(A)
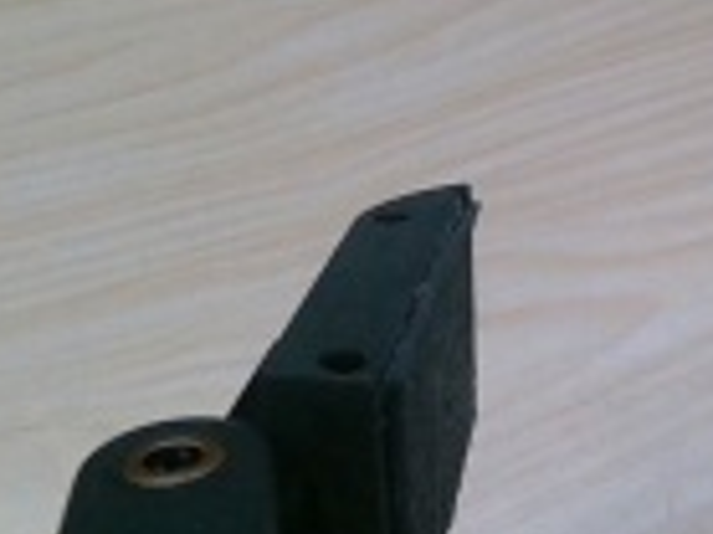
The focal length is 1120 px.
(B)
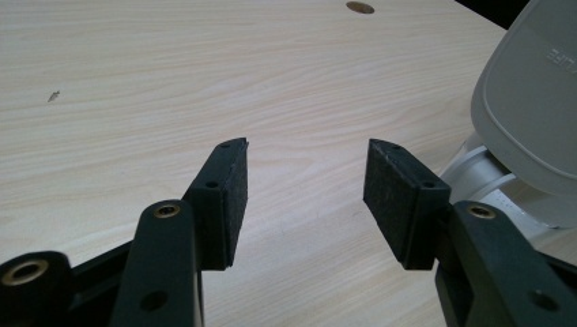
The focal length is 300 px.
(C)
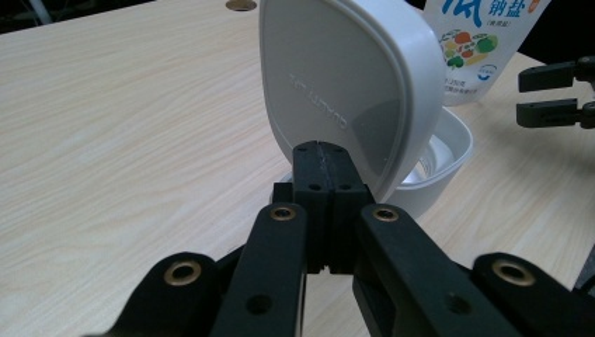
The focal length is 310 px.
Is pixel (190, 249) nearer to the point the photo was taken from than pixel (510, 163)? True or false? True
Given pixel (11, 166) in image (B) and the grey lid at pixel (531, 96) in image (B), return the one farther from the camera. Pixel (11, 166) in image (B)
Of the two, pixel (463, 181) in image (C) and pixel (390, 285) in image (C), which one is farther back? Pixel (463, 181) in image (C)
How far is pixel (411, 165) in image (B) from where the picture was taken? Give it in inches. 3.6 inches
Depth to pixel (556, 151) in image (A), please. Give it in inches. 11.3 inches
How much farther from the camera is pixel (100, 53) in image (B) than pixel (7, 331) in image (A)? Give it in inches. 1.9 inches
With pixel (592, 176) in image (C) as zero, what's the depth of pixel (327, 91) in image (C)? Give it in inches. -7.3 inches
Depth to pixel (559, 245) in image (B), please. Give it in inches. 9.3 inches
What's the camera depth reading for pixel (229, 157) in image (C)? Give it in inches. 10.8 inches
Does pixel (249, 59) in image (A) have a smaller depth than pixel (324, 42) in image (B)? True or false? True
